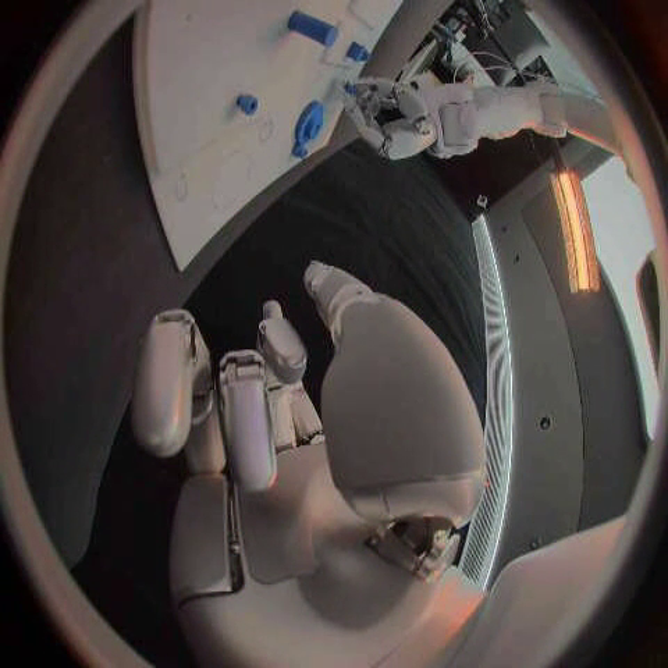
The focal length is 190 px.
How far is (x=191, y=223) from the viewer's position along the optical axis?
0.157 meters

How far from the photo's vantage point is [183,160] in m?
0.099

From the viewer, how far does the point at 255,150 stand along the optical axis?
17.8 centimetres

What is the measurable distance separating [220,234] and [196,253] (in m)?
0.048

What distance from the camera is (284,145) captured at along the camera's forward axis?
0.225m

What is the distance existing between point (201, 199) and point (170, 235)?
44mm

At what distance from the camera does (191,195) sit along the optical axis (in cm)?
13.3

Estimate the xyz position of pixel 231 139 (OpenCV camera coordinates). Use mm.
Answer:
(-95, -152, 133)

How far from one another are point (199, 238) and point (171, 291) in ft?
0.223

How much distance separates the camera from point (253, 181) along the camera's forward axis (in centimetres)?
22.4

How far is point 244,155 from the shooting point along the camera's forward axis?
6.55 inches

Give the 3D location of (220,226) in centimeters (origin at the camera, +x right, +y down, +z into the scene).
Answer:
(-14.7, -11.7, 21.6)

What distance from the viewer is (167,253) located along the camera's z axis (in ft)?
0.497

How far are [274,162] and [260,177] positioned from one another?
3.1cm

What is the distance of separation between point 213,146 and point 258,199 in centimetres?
18.0

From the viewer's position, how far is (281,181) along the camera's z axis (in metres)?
0.331

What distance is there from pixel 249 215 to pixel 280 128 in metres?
0.141

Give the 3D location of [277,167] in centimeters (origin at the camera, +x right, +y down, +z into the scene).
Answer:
(-8.2, -21.4, 25.4)
